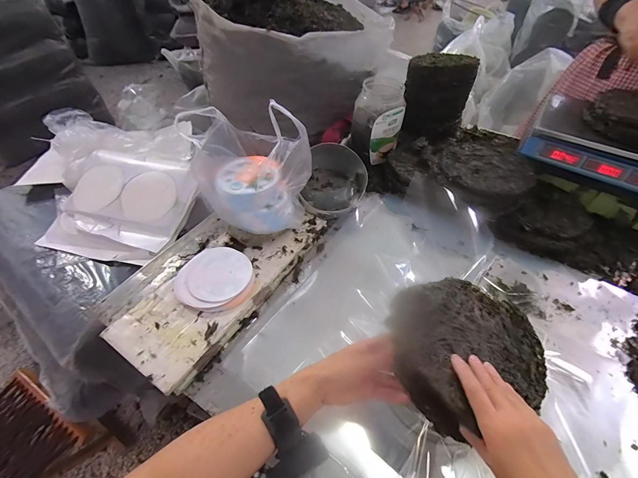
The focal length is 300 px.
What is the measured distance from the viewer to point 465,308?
413 millimetres

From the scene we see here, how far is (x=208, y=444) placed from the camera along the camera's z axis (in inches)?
12.99

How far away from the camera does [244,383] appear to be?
499 millimetres

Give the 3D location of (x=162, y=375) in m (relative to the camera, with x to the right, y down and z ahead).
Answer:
(-0.247, 0.216, 0.475)

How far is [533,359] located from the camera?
385 millimetres

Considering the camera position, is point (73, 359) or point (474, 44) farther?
point (474, 44)

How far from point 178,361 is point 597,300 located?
812 mm

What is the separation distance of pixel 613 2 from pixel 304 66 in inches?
32.24

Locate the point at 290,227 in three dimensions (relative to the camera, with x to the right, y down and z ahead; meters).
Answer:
(-0.065, -0.026, 0.682)

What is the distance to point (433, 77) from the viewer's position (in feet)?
3.00

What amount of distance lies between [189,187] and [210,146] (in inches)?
11.78

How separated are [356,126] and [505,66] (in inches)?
71.60

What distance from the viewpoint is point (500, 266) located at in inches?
25.56

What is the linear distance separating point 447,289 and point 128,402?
122.0cm

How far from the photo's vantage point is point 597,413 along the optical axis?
0.47 metres

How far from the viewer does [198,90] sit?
4.896ft

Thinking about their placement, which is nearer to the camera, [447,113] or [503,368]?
[503,368]

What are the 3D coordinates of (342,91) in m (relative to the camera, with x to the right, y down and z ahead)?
(0.076, -0.468, 0.952)

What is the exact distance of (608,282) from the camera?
64.9cm

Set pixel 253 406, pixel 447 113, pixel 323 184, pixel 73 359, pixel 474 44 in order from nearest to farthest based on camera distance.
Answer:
pixel 253 406 → pixel 73 359 → pixel 323 184 → pixel 447 113 → pixel 474 44

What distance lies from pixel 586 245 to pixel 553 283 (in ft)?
0.40

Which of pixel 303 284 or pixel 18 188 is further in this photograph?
pixel 18 188

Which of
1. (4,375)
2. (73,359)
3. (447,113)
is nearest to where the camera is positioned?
(73,359)
